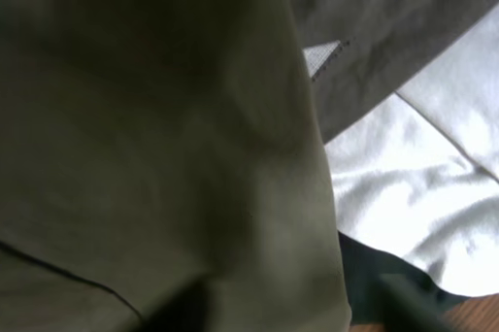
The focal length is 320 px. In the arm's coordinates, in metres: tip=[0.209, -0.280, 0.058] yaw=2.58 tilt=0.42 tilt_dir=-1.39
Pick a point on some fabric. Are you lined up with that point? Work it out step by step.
Fabric: at (468, 164)
Where the gripper would land: (330, 232)
Offset right in the image ≈ 0.056 m
Offset up in the image ≈ 0.035 m
Image right, in the arm's axes = (cos(yaw), sin(yaw)) = (cos(2.58), sin(2.58)) = (-0.846, 0.533)
Image up, in the arm's axes = (-sin(yaw), cos(yaw)) = (-0.533, -0.846)
Move = offset right * image right + offset up * image up = 0.056 * (-0.846, 0.533) + 0.035 * (-0.533, -0.846) = (-0.066, 0.000) m
Goal = tip + move = (0.209, -0.280) + (-0.066, 0.000) = (0.143, -0.280) m
Length of the move = sqrt((-0.066)^2 + 0.000^2) = 0.066 m
Lined up (within 0.02 m)? 0.066 >= 0.02, so no
